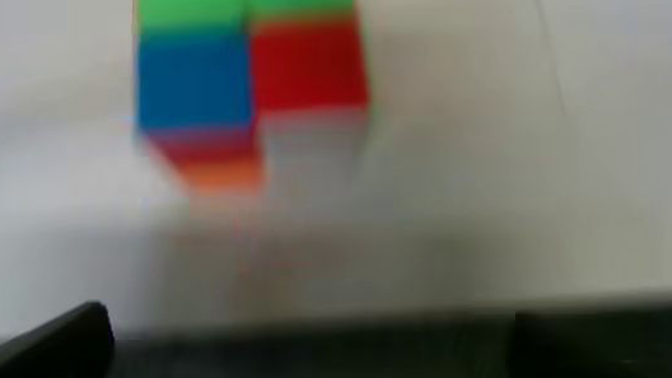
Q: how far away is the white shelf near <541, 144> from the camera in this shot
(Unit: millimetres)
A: Maybe 156mm.
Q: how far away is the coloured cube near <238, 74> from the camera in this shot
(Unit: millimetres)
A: Maybe 95mm.
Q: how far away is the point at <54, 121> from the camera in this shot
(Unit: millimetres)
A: Maybe 137mm.
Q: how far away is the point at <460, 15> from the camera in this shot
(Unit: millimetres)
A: Maybe 168mm.
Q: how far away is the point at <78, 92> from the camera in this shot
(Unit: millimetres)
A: Maybe 141mm.
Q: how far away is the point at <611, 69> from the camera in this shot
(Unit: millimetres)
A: Maybe 169mm.
